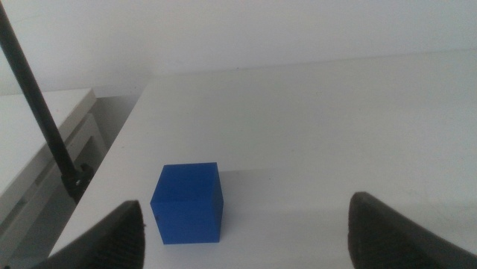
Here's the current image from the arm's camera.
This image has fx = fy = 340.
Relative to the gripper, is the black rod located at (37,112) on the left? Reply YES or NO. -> YES
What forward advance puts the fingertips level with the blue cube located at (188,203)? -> 11.7 centimeters from the fingertips.
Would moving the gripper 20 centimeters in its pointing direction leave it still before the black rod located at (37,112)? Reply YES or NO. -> YES
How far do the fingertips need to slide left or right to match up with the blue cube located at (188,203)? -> It comes to 4.1 centimeters left.
